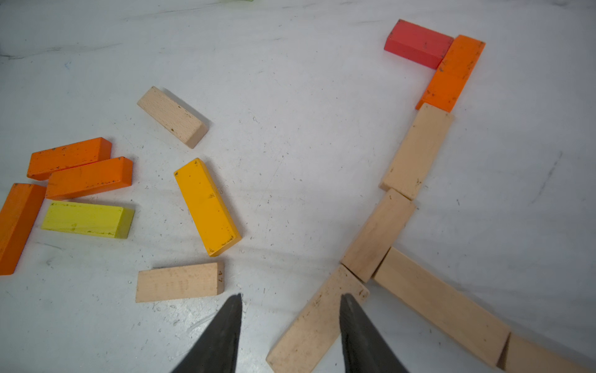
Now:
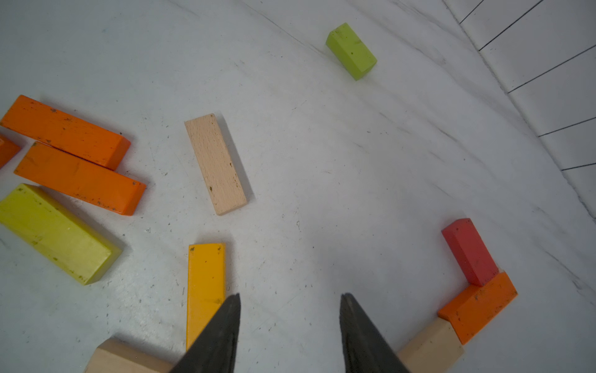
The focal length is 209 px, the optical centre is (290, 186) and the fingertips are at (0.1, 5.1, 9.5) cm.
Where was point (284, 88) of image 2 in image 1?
[200, 42]
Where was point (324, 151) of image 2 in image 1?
[250, 60]
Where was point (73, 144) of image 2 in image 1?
[73, 160]
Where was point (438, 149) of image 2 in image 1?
out of view
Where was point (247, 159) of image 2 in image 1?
[194, 102]
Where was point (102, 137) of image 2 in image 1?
[88, 145]
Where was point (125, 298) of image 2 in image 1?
[149, 239]
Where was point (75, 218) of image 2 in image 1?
[93, 204]
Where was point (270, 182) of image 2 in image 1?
[219, 105]
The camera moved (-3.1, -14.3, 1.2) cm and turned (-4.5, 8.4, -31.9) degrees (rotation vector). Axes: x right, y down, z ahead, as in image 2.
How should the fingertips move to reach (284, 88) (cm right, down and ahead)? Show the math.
In image 1: (200, 42)
Lens distortion: small
Without the rotation = (200, 42) rotated by (4.5, -8.4, 31.9) degrees = (264, -29)
Shift in y = -29 - 88 = -117 px
Pixels from centre = -29 - 186 = -215 px
Depth = (focal length · move down - pixels from centre · move ahead) / shift = (209 · (-14.3) - (-215) · 1.2) / (-117) = (-2988.7 - (-258)) / (-117) = -2730.7 / (-117) = 23.3 cm
Right of the camera ≈ -0.7 cm
Down from the camera ≈ -10.2 cm
From the fingertips = (right, down, depth) - fingertips = (-0.7, -10.2, 23.3) - (0.1, 5.1, 9.5) = (-0.8, -15.3, 13.8) cm
Would closing now pinch that exact spot? no
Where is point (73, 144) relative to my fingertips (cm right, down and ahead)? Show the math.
In image 1: (73, 160)
Lens distortion: small
Without the rotation = (73, 160) rotated by (4.5, -8.4, 31.9) degrees = (54, -8)
Shift in y = -8 - 144 = -152 px
Pixels from centre = -8 - 186 = -194 px
Depth = (focal length · move down - pixels from centre · move ahead) / shift = (209 · (-14.3) - (-194) · 1.2) / (-152) = (-2988.7 - (-232.8)) / (-152) = -2755.9 / (-152) = 18.1 cm
Right of the camera ≈ -18.8 cm
Down from the camera ≈ -3.4 cm
From the fingertips = (right, down, depth) - fingertips = (-18.8, -3.4, 18.1) - (0.1, 5.1, 9.5) = (-18.9, -8.5, 8.6) cm
Would closing now pinch that exact spot? no
